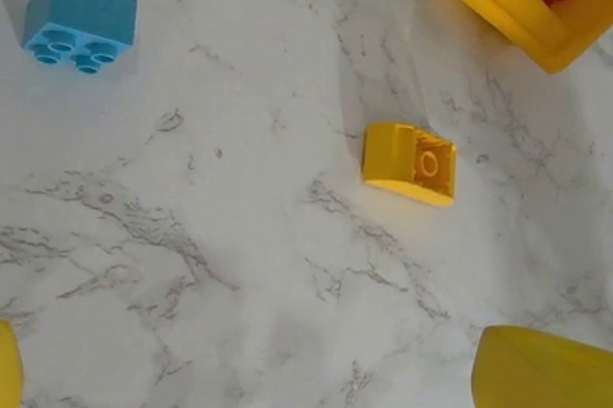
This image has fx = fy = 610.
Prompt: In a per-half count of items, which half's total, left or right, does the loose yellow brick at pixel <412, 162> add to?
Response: Right

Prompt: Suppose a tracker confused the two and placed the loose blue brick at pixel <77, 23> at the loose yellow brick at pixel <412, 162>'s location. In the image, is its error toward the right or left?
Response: Right

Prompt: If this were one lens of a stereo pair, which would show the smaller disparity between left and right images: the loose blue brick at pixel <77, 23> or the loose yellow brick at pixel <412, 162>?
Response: The loose yellow brick

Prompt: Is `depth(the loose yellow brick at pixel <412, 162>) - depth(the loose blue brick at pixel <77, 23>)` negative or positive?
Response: Positive

